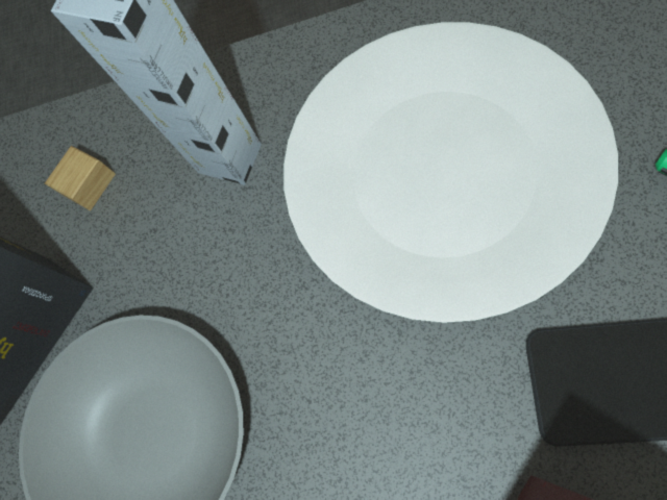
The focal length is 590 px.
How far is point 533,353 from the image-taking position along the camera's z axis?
405 millimetres

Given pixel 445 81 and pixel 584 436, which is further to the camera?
pixel 445 81

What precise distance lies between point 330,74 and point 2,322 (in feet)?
1.01

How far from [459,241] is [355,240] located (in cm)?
7.7

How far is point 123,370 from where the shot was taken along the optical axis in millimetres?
450

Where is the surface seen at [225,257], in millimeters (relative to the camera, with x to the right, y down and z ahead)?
(-86, 6, 475)

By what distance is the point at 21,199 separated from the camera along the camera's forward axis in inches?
20.71

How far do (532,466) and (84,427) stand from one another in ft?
1.05

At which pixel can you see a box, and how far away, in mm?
(167, 79), 350 mm

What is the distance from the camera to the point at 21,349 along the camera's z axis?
1.459 feet

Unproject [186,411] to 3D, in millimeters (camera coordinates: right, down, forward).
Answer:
(-109, 120, 438)

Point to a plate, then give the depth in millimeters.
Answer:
(450, 172), 460 millimeters

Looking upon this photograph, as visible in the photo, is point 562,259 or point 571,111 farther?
point 571,111

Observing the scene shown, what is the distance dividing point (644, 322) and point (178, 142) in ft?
1.16

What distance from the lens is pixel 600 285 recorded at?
41.9 cm

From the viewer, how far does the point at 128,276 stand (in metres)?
0.48

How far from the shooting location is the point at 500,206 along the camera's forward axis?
17.49 inches

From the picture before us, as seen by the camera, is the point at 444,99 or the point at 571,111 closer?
the point at 571,111

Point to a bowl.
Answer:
[132, 418]

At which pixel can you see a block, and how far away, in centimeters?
(80,178), 48.7 centimeters

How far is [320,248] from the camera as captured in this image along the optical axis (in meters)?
0.44
